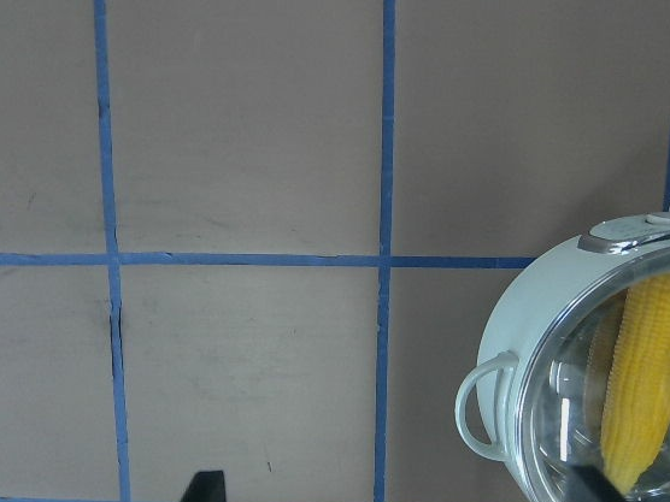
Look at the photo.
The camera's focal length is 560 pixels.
Prompt: how much further does the gripper need to advance to be level with the lid at (x=624, y=394)
(in inches) Number only.
Response: 9.7

Prompt: how much further does the gripper need to advance to be level with the corn at (x=664, y=306)
(in inches) Number only.
Response: 9.2

Prompt: Which direction, left or right, aligns the end effector with the lid at (x=624, y=394)?
Response: right

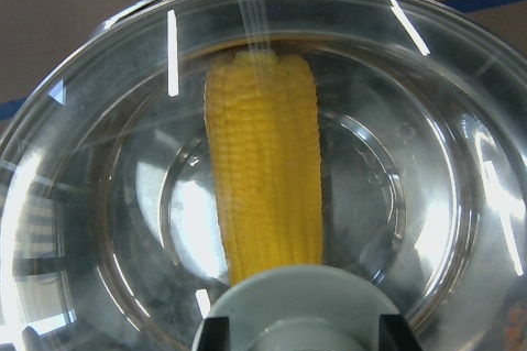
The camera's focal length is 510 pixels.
Prompt: how much further does the gripper need to advance to be level with the lid
(in inches) Number only.
Response: 3.9

Prompt: how much further does the gripper need to advance to be level with the corn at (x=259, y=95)
(in inches) Number only.
Response: 2.2

Prompt: Which direction, left or right, aligns the end effector with the corn?
Response: left

